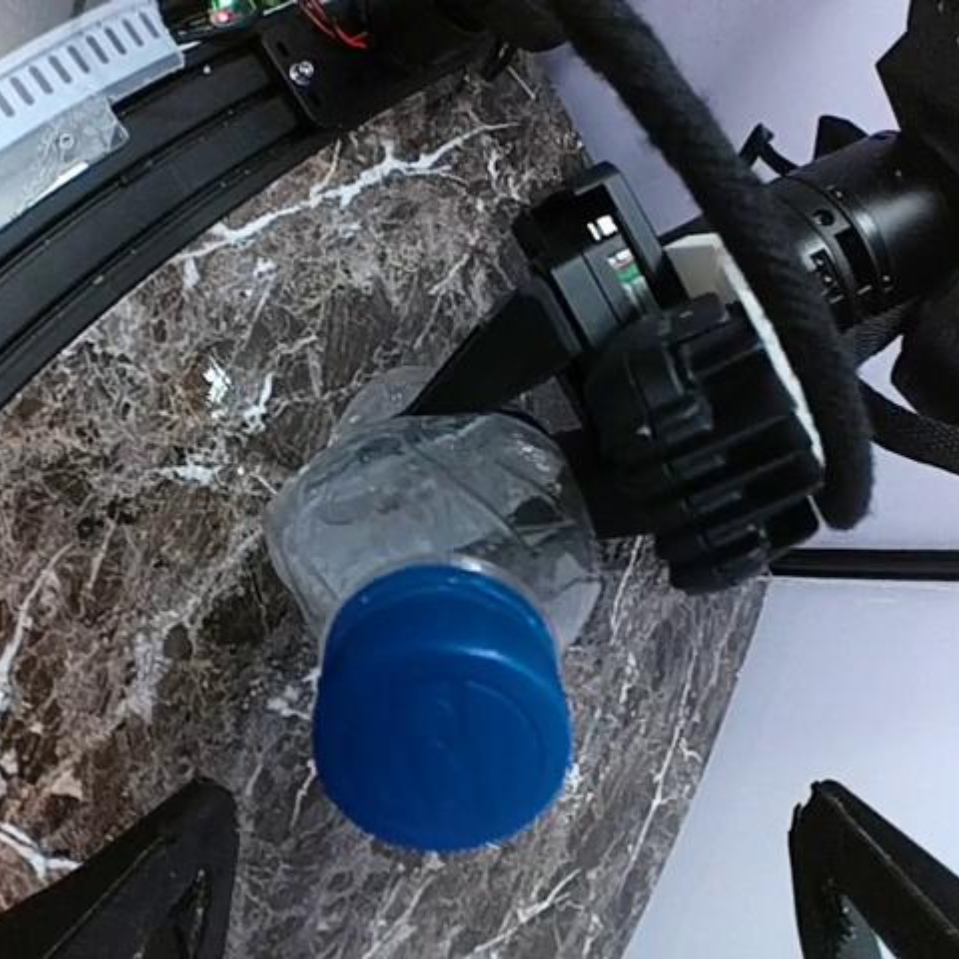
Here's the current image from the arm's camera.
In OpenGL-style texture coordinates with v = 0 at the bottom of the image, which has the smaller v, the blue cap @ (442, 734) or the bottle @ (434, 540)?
the blue cap
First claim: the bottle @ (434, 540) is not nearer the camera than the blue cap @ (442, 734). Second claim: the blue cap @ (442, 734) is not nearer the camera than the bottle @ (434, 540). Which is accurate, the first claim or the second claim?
the first claim
